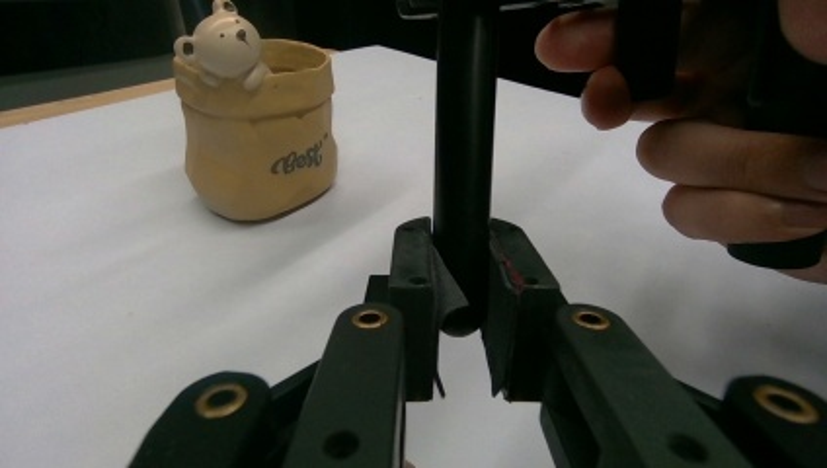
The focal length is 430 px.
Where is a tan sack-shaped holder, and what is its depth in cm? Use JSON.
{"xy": [260, 131], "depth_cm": 20.2}
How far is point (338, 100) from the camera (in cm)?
39.1
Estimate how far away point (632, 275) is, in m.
0.218
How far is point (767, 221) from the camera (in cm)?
12.5
